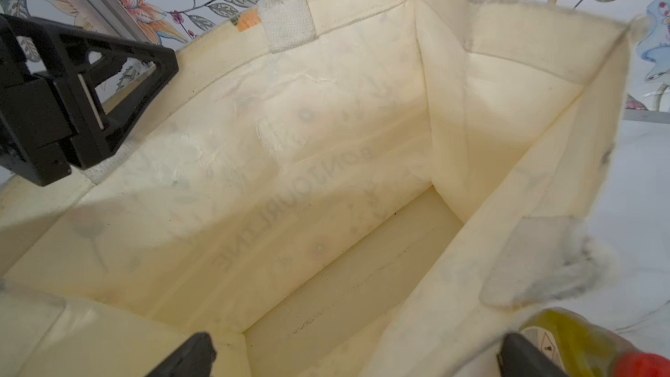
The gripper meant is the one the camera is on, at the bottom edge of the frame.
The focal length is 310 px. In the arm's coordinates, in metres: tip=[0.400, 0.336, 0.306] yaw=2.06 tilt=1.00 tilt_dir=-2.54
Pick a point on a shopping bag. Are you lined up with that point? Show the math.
Shopping bag: pixel (305, 154)
Going straight down, the gripper lands at: (400, 366)
Error right in the picture ≈ -0.072 m
Error up in the picture ≈ 0.164 m
Picture right, in the arm's axes = (cos(yaw), sin(yaw)) = (cos(2.06), sin(2.06)) = (-0.470, 0.883)
Picture up, in the arm's axes = (-sin(yaw), cos(yaw)) = (-0.883, -0.470)
Move = error right × picture right + error up × picture up = -0.072 × (-0.470, 0.883) + 0.164 × (-0.883, -0.470) = (-0.111, -0.141) m
Target = tip + move = (0.400, 0.336) + (-0.111, -0.141) = (0.289, 0.195) m
Length of the move = √((-0.111)² + (-0.141)²) = 0.179 m
Lined up (within 0.02 m)? 0.179 ≥ 0.02, so no
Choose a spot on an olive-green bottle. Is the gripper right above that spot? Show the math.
Olive-green bottle: pixel (589, 358)
Going straight down, the gripper lands at: (400, 366)
Error right in the picture ≈ 0.124 m
Error up in the picture ≈ 0.003 m
Picture right, in the arm's axes = (cos(yaw), sin(yaw)) = (cos(2.06), sin(2.06)) = (-0.470, 0.883)
Picture up, in the arm's axes = (-sin(yaw), cos(yaw)) = (-0.883, -0.470)
Move = error right × picture right + error up × picture up = 0.124 × (-0.470, 0.883) + 0.003 × (-0.883, -0.470) = (-0.061, 0.108) m
Target = tip + move = (0.400, 0.336) + (-0.061, 0.108) = (0.339, 0.444) m
Length of the move = √((-0.061)² + 0.108²) = 0.124 m
Lined up (within 0.02 m)? 0.124 ≥ 0.02, so no
